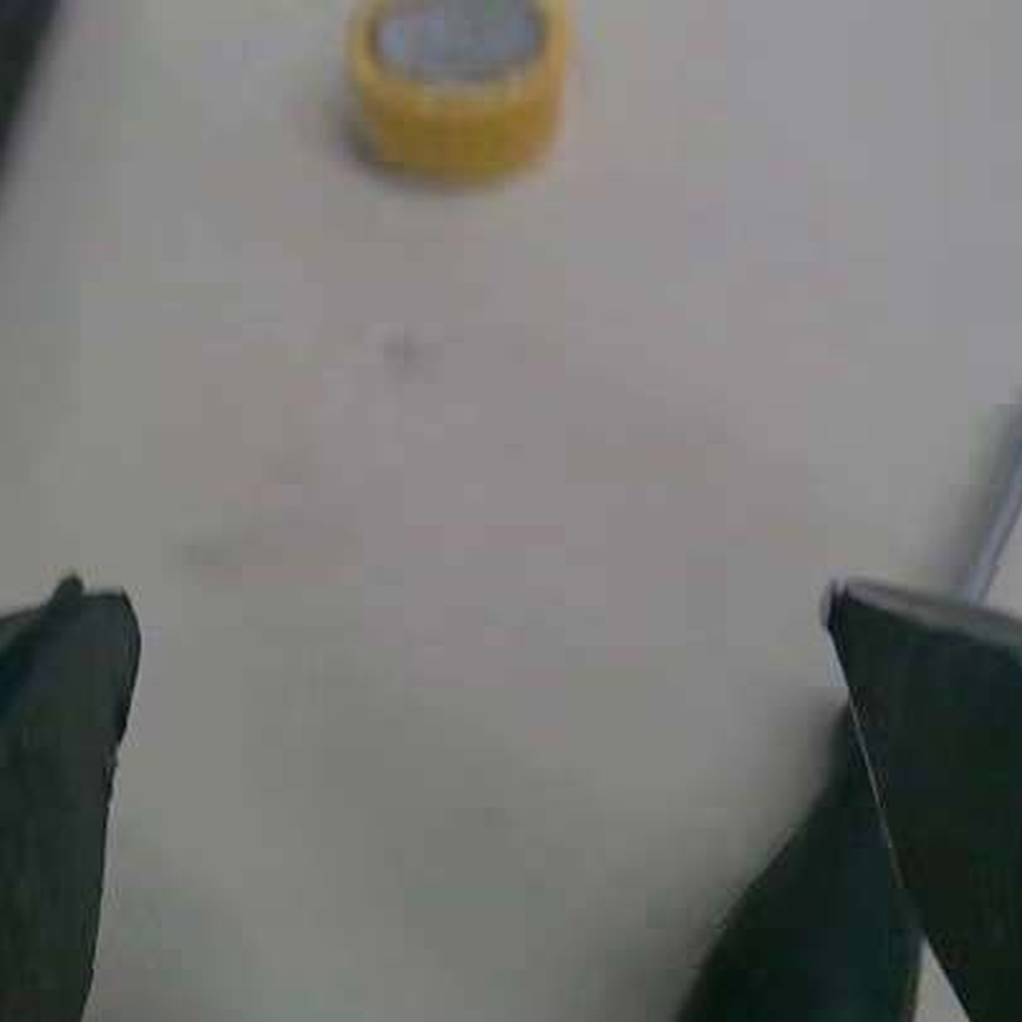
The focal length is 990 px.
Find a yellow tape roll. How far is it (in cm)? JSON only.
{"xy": [458, 76], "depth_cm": 22.3}
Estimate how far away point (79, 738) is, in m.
0.08
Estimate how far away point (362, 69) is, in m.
0.23
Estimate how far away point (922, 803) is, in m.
0.08
